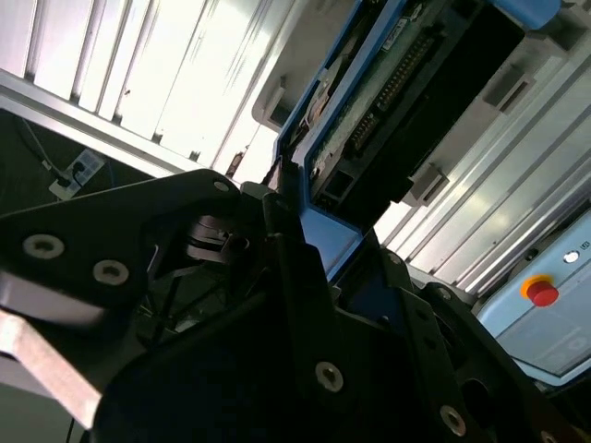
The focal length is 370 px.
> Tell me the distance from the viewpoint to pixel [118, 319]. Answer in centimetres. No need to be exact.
7 cm
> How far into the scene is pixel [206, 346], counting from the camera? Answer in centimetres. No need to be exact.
7 cm
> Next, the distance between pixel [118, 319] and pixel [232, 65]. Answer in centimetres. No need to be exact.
31 cm
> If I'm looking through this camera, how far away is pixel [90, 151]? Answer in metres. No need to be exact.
1.21 m
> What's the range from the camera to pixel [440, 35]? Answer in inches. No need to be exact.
4 in
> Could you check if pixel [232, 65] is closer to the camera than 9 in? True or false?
false
